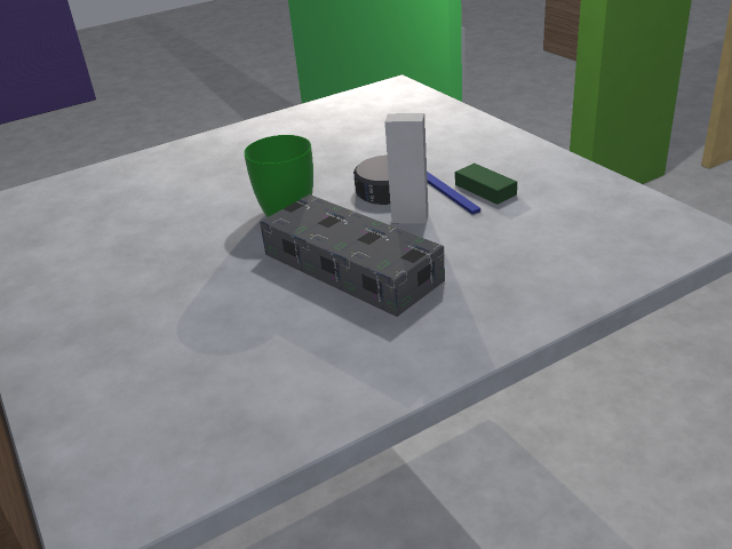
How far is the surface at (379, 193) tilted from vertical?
Approximately 0 deg.

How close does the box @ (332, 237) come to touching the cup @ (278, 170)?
Approximately 0.6 inches.

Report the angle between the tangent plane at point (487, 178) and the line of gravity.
Approximately 88 deg.

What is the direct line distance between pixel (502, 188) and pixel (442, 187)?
Approximately 3.4 inches.

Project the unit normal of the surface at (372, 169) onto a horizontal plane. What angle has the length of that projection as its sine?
Approximately 0 deg.

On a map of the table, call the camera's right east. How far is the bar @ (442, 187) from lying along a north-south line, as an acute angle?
Approximately 25 deg.

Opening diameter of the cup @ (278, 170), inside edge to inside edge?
Approximately 3.2 inches.

